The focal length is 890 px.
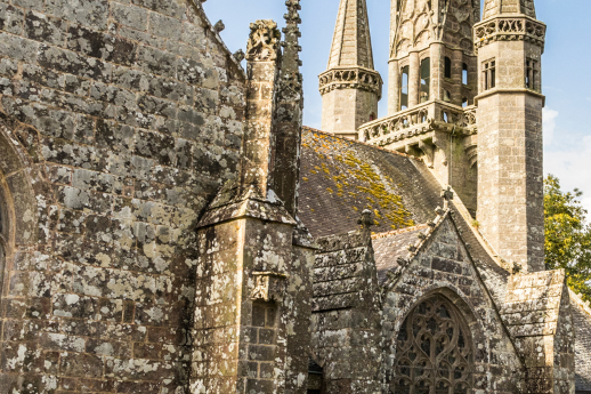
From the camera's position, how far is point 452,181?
26.2m

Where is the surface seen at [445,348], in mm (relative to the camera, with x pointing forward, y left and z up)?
(15329, -2638, -2667)

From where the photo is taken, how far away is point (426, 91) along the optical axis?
28849 millimetres

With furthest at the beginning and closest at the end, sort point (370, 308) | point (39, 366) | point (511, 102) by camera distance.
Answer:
1. point (511, 102)
2. point (370, 308)
3. point (39, 366)

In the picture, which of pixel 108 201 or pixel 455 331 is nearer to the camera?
pixel 108 201

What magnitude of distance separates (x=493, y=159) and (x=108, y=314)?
16320 millimetres

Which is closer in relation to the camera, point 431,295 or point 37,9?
point 37,9

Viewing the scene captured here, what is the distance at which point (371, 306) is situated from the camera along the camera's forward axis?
13305mm

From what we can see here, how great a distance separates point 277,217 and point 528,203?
14936mm

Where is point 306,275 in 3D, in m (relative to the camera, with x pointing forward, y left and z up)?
(10.11, -0.14, -0.89)

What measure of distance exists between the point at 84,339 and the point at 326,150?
1410cm

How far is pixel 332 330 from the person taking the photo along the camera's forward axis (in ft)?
44.1

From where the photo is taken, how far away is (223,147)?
1037 centimetres

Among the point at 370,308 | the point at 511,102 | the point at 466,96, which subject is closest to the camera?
the point at 370,308

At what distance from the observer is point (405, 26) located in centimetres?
3075

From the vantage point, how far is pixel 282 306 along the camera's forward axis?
9484 mm

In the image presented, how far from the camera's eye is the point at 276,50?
10511 mm

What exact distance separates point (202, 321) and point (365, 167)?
551 inches

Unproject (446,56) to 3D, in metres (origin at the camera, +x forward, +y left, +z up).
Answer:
(29.13, -5.04, 4.67)

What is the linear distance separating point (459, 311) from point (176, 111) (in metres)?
7.53

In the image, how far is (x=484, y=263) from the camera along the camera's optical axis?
1949 cm

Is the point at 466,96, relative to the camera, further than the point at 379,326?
Yes

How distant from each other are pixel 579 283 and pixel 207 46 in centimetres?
2374
